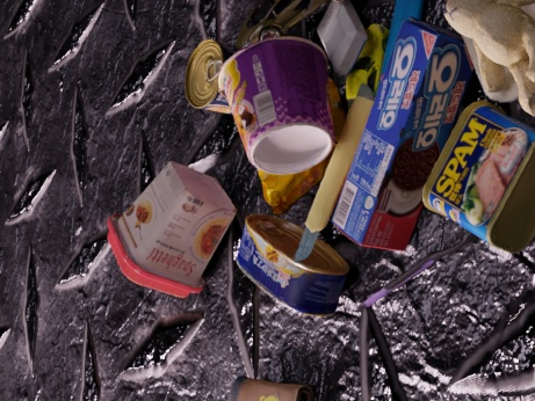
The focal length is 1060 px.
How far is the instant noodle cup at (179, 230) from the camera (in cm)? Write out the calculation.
Opposite edges: (195, 170), (141, 286)
Real span across the view ≈ 15.1 cm
Span in pixels = √((195 - 141)² + (286 - 170)²) = 128 px
Depth = focal length × real span / span in pixels = 1060 × 15.1 / 128 = 125.0 cm
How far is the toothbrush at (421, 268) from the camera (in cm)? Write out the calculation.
Opposite edges: (360, 305), (472, 236)
Real span across the view ≈ 11.8 cm
Span in pixels = √((472 - 360)² + (305 - 236)²) = 132 px
Depth = focal length × real span / span in pixels = 1060 × 11.8 / 132 = 94.8 cm
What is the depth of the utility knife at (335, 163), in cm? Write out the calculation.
Opposite edges: (369, 87), (301, 261)
Real span across the view ≈ 17.7 cm
Span in pixels = √((369 - 301)² + (261 - 87)²) = 187 px
Depth = focal length × real span / span in pixels = 1060 × 17.7 / 187 = 100.3 cm
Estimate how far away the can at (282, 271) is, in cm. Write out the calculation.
Opposite edges: (239, 238), (342, 293)
Real span across the view ≈ 11.6 cm
Span in pixels = √((342 - 239)² + (293 - 238)²) = 117 px
Depth = focal length × real span / span in pixels = 1060 × 11.6 / 117 = 105.1 cm
